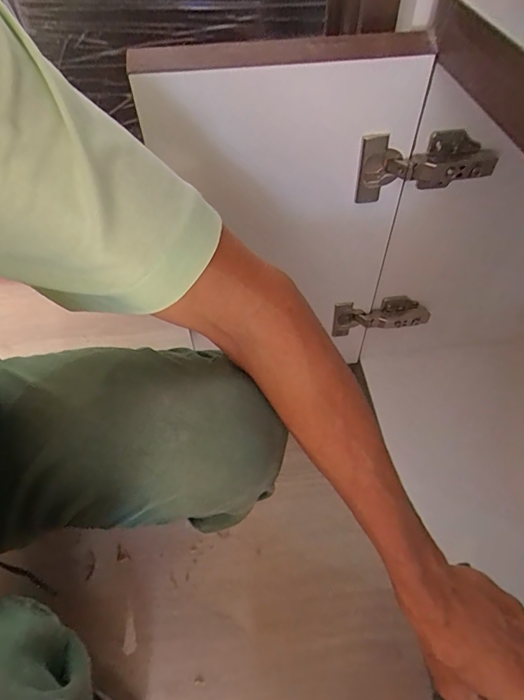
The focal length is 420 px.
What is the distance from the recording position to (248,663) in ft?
1.553

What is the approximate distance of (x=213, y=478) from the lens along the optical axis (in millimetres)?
254

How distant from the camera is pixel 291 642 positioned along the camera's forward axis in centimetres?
48.5

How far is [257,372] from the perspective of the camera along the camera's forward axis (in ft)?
0.903

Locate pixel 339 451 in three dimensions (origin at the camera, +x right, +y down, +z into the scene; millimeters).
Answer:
(52, 68, 283)

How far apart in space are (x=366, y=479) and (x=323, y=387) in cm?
7.5

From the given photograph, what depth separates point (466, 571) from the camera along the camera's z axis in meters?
0.348

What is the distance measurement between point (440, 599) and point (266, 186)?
45.9 cm

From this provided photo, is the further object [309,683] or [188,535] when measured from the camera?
[188,535]

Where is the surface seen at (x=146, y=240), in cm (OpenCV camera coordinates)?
(-5.8, -5.6, 21.5)

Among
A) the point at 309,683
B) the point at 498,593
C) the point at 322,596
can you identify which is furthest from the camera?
the point at 322,596

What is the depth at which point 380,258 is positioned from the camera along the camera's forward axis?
1.785ft

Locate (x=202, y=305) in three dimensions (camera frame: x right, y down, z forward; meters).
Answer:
(-0.035, -0.026, 0.250)

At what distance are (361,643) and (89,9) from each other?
84.6 centimetres

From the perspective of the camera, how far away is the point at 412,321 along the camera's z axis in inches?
21.66

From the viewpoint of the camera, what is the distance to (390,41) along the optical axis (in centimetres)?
33.6

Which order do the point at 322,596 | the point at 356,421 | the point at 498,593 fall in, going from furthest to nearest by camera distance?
the point at 322,596 > the point at 498,593 > the point at 356,421

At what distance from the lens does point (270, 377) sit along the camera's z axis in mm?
270

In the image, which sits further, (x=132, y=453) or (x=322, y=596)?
(x=322, y=596)

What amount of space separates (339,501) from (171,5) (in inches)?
28.13

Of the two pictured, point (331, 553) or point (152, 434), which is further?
point (331, 553)

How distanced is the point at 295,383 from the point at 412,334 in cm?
40.4

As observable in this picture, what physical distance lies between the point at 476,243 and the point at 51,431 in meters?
0.485
